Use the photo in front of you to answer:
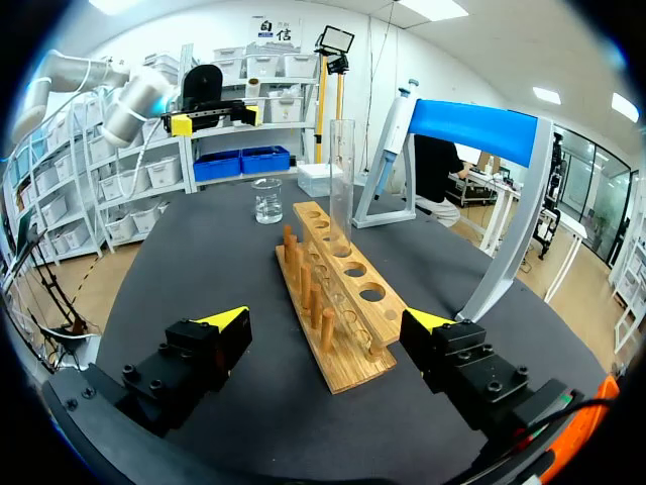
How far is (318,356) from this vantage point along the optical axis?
182 mm

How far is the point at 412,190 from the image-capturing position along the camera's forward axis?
447 mm

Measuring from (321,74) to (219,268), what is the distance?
1795 mm

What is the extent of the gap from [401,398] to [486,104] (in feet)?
17.156

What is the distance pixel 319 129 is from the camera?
1659 mm

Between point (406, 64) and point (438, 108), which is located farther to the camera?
point (406, 64)

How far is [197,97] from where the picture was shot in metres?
0.234

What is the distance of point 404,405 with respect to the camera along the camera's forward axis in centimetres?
14.1

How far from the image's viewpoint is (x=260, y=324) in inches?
8.82

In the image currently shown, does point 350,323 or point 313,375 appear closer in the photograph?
point 313,375

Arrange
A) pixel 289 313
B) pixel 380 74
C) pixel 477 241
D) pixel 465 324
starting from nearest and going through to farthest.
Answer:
1. pixel 465 324
2. pixel 289 313
3. pixel 477 241
4. pixel 380 74

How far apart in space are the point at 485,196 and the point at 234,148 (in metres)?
3.854

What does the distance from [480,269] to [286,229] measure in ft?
1.138

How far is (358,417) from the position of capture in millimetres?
134

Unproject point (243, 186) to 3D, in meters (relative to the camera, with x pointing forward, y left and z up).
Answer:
(0.664, 0.280, 0.166)

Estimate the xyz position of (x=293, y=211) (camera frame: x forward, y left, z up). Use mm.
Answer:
(494, 80, 57)

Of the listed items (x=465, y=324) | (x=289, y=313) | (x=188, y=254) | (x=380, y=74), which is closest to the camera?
(x=465, y=324)

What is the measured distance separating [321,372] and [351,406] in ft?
0.155

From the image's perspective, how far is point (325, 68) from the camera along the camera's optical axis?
1398 millimetres

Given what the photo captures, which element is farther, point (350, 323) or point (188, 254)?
point (188, 254)

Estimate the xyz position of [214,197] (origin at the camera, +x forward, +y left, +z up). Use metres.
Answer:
(0.578, 0.343, 0.116)

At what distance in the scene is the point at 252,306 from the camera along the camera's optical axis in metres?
0.247

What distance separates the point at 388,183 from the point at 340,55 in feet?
6.150
